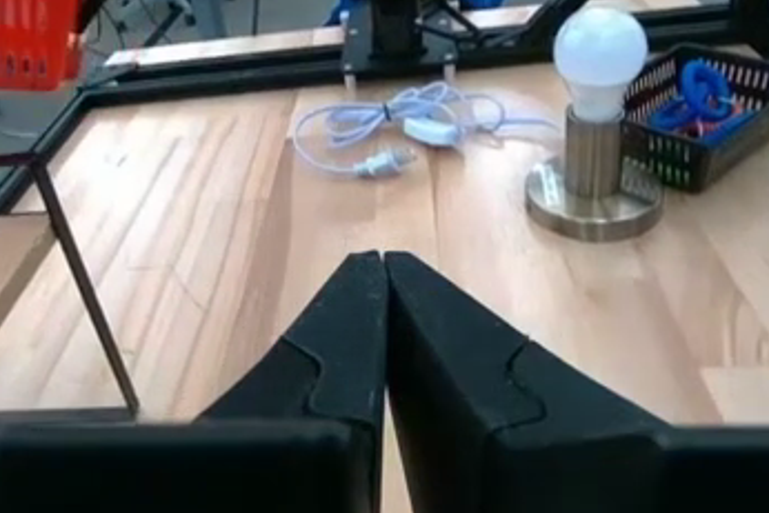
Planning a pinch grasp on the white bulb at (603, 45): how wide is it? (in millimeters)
That'd be about 55 millimeters.
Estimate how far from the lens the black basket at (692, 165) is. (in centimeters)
Maybe 52.2 centimeters.
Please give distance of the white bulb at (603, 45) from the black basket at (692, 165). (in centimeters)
roughly 12.9 centimeters
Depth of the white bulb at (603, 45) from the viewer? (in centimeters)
46.8 centimeters or so.
